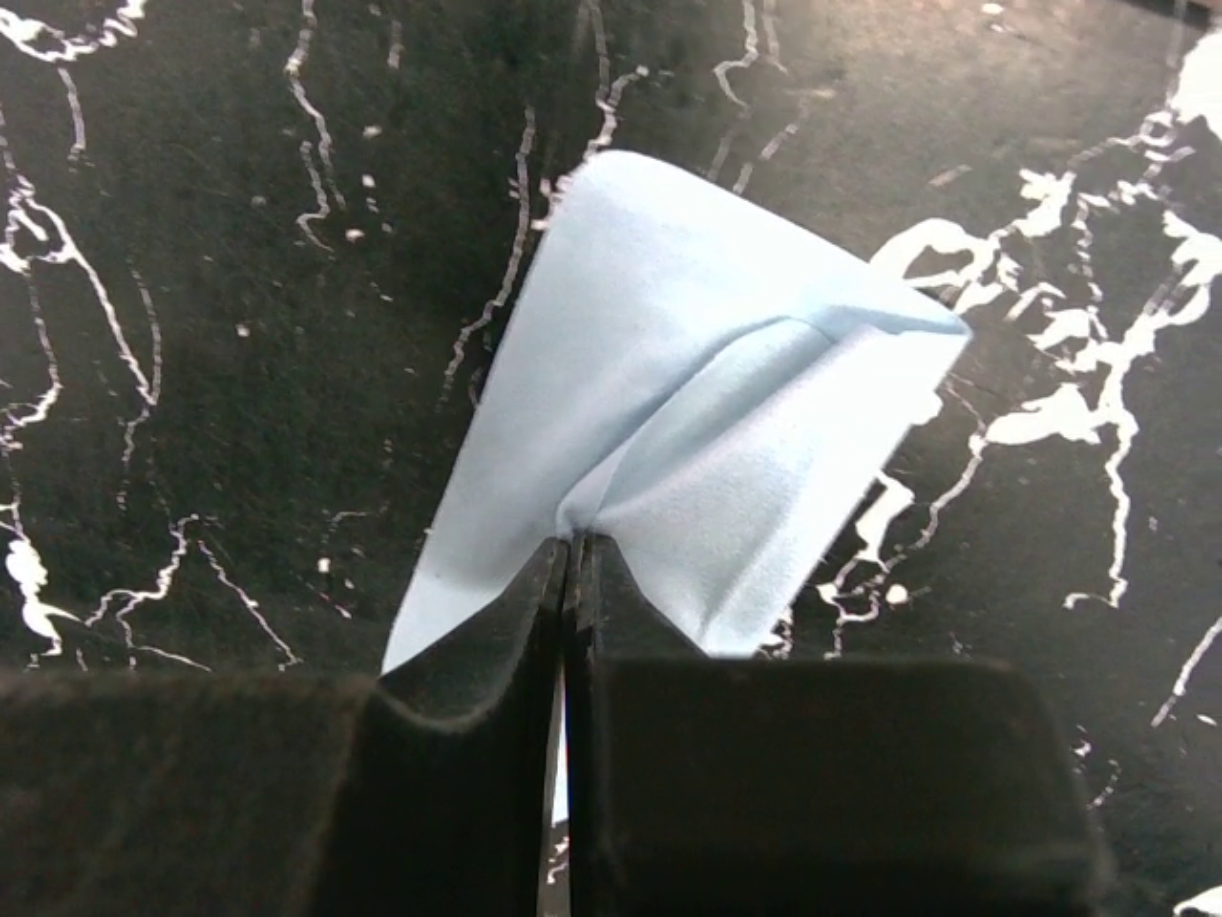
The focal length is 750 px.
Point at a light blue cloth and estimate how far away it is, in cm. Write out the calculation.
Pixel: (709, 438)
Opposite edges: (479, 400), (836, 536)
Size in pixels = √((836 − 479)² + (536 − 400)²) = 382 px
True size ≈ 7.3 cm
Distance from the camera = focal length × true size ÷ size in pixels = 750 × 7.3 ÷ 382 = 14.3 cm
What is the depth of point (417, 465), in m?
0.146
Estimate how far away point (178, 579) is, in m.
0.166
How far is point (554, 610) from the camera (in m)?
0.102
